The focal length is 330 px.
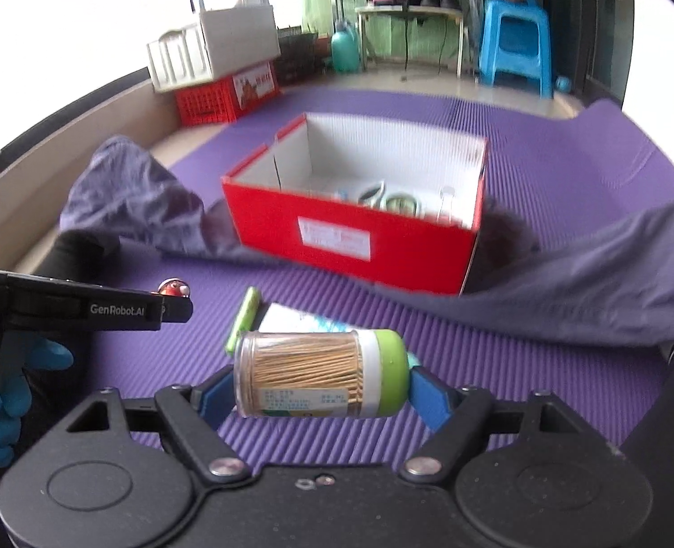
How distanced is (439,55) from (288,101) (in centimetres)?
102.3

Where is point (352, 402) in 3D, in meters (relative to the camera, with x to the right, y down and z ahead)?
(0.006, 0.050, 0.124)

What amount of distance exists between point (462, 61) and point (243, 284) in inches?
60.87

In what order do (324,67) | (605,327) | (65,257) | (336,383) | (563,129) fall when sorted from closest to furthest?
(336,383), (605,327), (65,257), (563,129), (324,67)

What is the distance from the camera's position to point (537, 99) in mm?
1107

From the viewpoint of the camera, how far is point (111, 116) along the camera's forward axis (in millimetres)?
775

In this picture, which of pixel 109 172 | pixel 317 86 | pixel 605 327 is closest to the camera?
pixel 605 327

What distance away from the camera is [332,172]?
1.801 ft

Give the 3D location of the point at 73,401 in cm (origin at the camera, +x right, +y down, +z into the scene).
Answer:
(-31.5, 14.8, 28.5)

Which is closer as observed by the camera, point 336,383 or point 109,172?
point 336,383

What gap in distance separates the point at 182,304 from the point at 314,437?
16.5cm

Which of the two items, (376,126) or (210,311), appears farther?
(376,126)

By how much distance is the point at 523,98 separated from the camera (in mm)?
1081

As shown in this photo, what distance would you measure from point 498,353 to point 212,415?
0.297 meters

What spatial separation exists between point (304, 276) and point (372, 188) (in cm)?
17.9

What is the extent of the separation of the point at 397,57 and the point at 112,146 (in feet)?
5.540

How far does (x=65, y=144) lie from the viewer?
652 mm

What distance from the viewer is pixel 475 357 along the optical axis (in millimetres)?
308

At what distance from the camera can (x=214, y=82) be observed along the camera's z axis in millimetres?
873

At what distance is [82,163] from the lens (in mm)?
722

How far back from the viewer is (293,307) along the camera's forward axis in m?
0.373

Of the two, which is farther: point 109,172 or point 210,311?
point 109,172

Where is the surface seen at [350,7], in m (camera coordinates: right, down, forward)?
(0.086, -1.415, 1.353)
